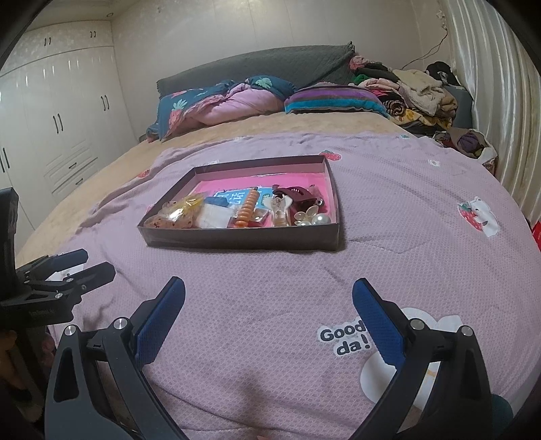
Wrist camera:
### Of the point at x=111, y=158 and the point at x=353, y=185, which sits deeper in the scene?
the point at x=111, y=158

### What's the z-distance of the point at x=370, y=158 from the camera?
0.426 m

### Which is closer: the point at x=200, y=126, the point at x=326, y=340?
the point at x=326, y=340

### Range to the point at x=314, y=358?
0.148 m

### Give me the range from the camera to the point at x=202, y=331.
0.181 m

